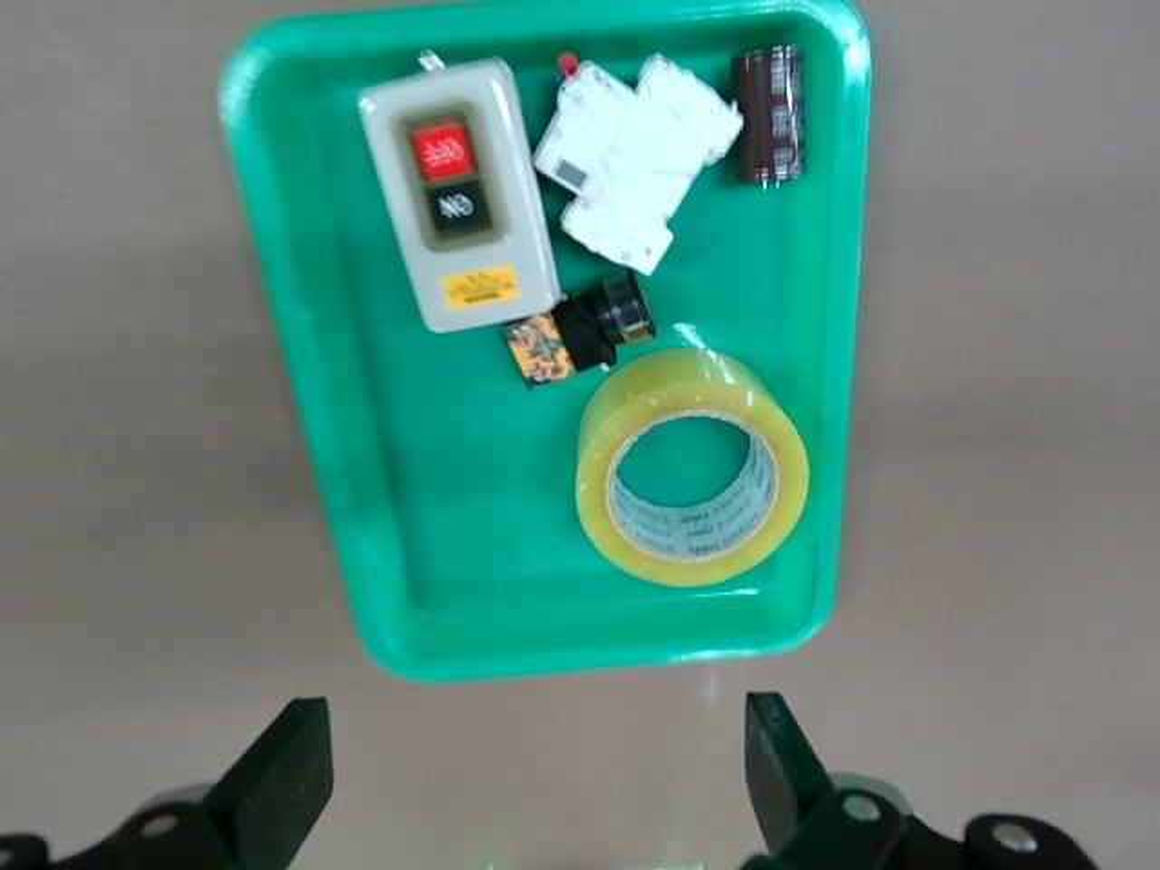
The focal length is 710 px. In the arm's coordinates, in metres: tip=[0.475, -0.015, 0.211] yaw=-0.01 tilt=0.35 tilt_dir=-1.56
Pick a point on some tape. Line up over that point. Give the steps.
Tape: at (698, 544)
Spot straight below the gripper: (559, 385)
Error right in the image ≈ 0.069 m
Error up in the image ≈ -0.074 m
Image right, in the arm's axes = (cos(yaw), sin(yaw)) = (cos(-0.01), sin(-0.01)) = (1.000, -0.010)
Image up, in the arm's axes = (-sin(yaw), cos(yaw)) = (0.010, 1.000)
Move = error right × image right + error up × image up = 0.069 × (1.000, -0.010) + (-0.074) × (0.010, 1.000) = (0.068, -0.075) m
New position = tip + move = (0.475, -0.015) + (0.068, -0.075) = (0.543, -0.090) m
Distance to move = √(0.068² + (-0.075)²) = 0.101 m
Lined up to begin with (within 0.02 m)? 0.101 ≥ 0.02, so no
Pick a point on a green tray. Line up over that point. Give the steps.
Green tray: at (444, 463)
Spot straight below the gripper: (559, 385)
Error right in the image ≈ -0.063 m
Error up in the image ≈ -0.042 m
Image right, in the arm's axes = (cos(yaw), sin(yaw)) = (cos(-0.01), sin(-0.01)) = (1.000, -0.010)
Image up, in the arm's axes = (-sin(yaw), cos(yaw)) = (0.010, 1.000)
Move = error right × image right + error up × image up = -0.063 × (1.000, -0.010) + (-0.042) × (0.010, 1.000) = (-0.063, -0.041) m
New position = tip + move = (0.475, -0.015) + (-0.063, -0.041) = (0.412, -0.056) m
Distance to move = √((-0.063)² + (-0.041)²) = 0.075 m
Lined up to begin with (within 0.02 m)? 0.075 ≥ 0.02, so no
